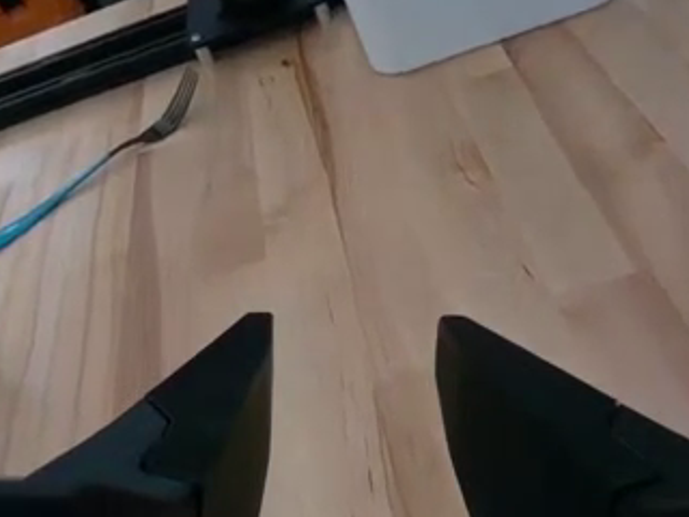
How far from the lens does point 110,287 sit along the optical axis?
432 millimetres

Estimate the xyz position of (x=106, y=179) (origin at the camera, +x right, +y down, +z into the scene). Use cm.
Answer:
(-18.0, -5.9, 51.5)

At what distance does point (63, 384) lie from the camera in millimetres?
387

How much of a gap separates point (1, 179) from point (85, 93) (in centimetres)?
11.0

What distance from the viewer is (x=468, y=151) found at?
0.425 metres

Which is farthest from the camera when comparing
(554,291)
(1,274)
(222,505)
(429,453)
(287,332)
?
(1,274)

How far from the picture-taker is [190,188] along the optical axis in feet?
1.566

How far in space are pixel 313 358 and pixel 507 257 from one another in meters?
0.112

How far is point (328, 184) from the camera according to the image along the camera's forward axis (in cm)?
44.0

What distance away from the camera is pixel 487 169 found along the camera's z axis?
410 millimetres

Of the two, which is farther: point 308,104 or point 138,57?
point 138,57

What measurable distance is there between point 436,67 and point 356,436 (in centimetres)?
28.1

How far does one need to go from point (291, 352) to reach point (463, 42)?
0.839ft

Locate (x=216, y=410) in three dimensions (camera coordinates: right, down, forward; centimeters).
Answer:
(-1.3, 1.6, 7.2)

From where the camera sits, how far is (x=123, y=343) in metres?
0.395

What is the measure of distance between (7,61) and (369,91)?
430mm

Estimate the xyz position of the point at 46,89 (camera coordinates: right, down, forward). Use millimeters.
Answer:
(-271, -153, 610)

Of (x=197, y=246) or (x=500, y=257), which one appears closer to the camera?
(x=500, y=257)

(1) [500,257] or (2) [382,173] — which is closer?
(1) [500,257]

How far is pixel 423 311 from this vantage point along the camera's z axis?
0.354 m

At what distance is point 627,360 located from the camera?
1.011 feet

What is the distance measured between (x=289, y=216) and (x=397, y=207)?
6.8 cm

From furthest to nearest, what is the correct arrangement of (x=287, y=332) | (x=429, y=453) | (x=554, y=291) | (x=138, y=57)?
(x=138, y=57) → (x=287, y=332) → (x=554, y=291) → (x=429, y=453)
